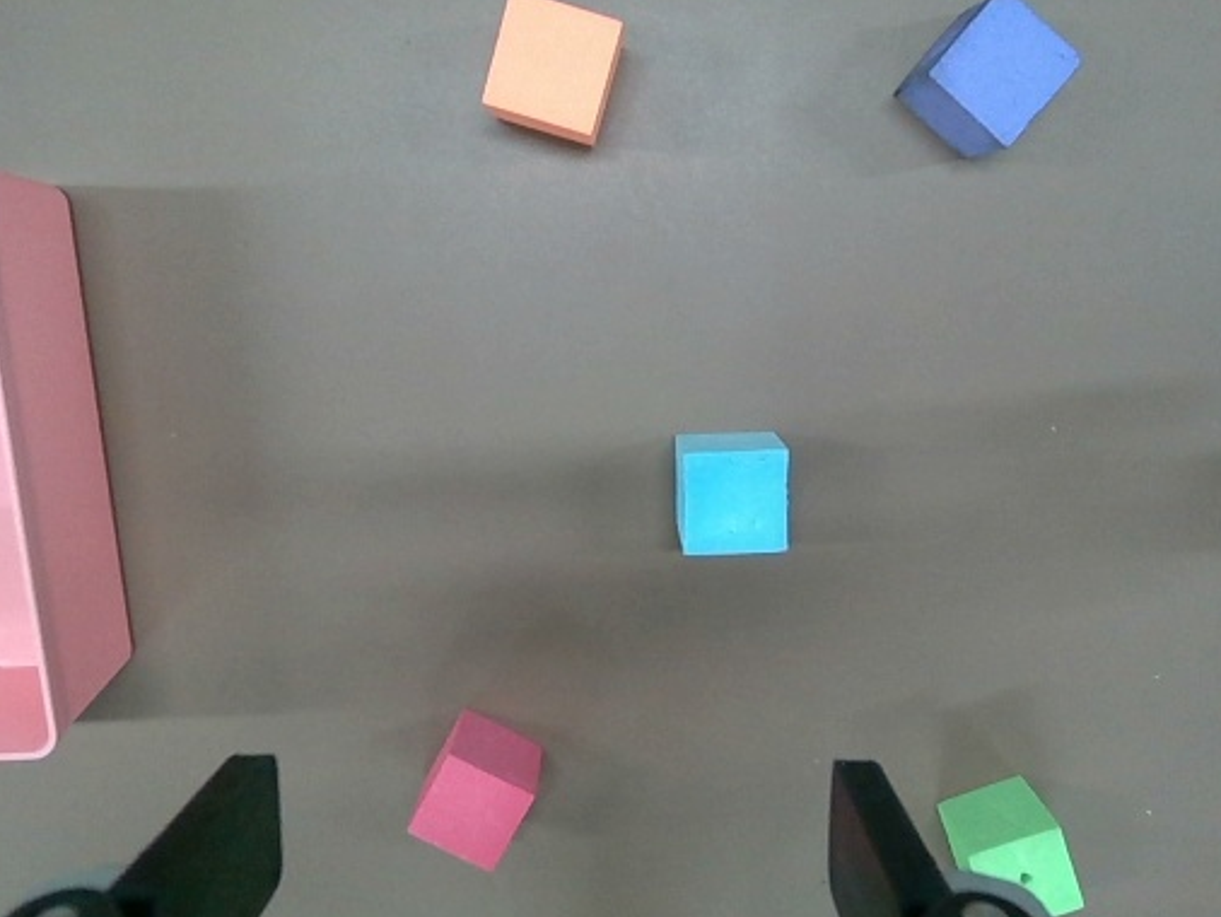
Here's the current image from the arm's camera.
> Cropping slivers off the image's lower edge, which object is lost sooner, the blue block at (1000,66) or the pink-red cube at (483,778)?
The pink-red cube.
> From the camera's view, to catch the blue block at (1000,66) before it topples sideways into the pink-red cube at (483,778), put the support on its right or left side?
Left.
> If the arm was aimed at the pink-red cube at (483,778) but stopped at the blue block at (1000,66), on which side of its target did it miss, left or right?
Right.
